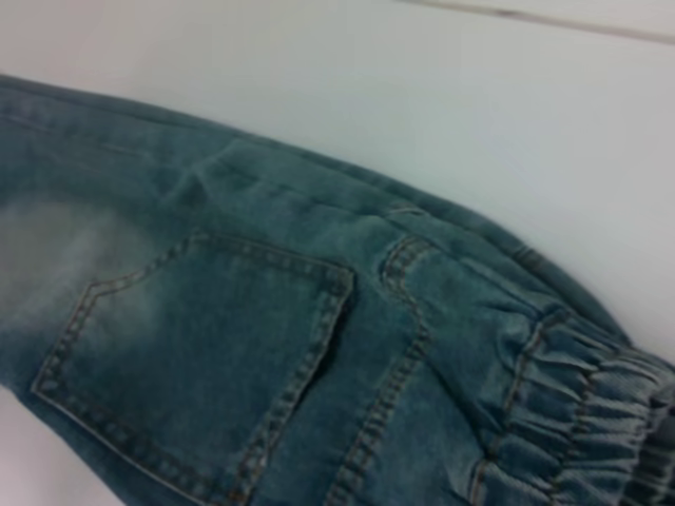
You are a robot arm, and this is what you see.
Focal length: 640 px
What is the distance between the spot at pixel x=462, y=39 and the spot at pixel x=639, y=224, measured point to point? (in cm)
Straight line: 14.0 centimeters.

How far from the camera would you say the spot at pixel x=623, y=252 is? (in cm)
I'd estimate 27.7 centimeters.

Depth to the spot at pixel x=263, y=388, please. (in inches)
Somewhere near 11.3 inches.

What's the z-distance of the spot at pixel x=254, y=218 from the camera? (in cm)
I'd estimate 32.6 centimeters.

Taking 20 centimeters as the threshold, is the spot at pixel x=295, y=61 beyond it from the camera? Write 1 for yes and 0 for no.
1

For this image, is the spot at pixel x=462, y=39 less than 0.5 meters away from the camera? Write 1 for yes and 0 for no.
1

